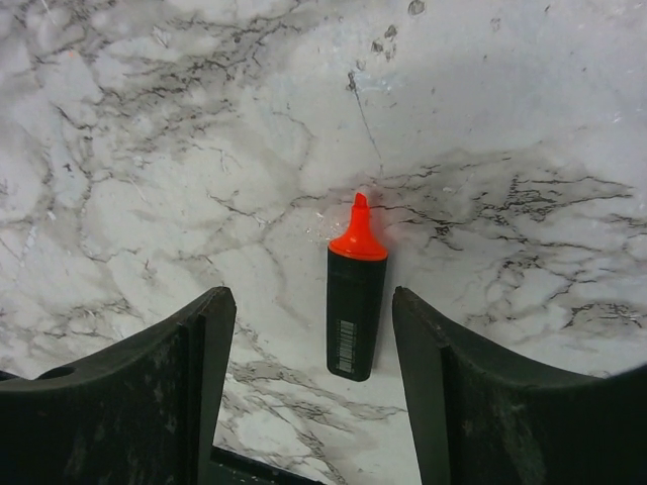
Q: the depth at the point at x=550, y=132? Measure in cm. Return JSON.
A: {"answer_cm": 14.1}
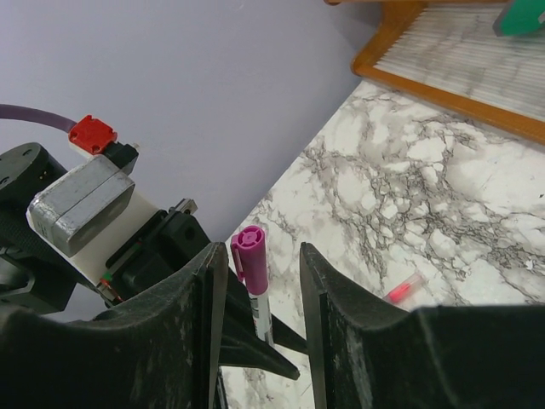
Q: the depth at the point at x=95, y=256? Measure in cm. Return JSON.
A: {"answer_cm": 18.3}
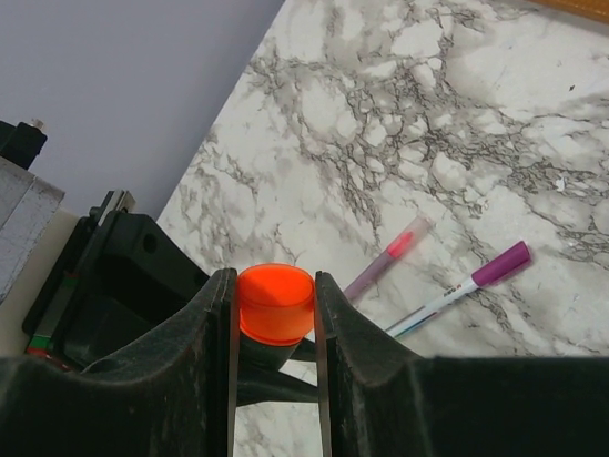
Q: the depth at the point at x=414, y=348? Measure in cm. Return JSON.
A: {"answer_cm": 33.5}
